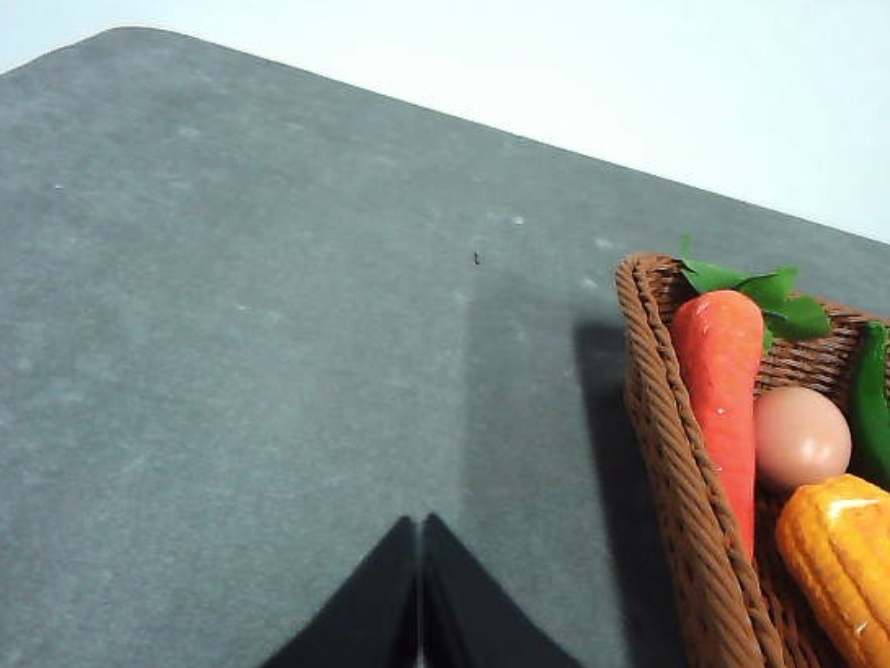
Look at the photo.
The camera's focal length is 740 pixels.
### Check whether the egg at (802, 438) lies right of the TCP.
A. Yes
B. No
A

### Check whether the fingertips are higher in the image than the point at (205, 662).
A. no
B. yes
B

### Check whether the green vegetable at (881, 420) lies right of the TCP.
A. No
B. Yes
B

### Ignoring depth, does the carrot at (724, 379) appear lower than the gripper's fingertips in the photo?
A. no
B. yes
A

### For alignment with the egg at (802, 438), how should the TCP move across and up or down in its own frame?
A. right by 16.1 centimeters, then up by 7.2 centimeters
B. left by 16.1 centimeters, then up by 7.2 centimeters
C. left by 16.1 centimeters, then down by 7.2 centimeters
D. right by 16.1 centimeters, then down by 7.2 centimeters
D

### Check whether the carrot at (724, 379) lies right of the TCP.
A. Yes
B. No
A

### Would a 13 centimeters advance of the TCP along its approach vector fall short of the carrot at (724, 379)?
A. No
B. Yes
B

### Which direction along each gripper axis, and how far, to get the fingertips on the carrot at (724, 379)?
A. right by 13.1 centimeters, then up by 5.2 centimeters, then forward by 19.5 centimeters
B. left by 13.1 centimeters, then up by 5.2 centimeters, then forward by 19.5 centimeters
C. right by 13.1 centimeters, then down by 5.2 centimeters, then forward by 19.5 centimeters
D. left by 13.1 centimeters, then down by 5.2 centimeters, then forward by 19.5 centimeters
C

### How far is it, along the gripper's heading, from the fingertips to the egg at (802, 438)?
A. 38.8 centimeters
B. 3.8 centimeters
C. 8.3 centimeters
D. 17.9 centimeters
D

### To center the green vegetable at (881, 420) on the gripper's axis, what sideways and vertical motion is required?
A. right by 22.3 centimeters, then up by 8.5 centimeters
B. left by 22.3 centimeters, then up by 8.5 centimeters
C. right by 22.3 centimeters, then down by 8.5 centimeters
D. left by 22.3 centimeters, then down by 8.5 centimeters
C

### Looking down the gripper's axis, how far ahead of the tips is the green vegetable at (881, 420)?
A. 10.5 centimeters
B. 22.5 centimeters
B

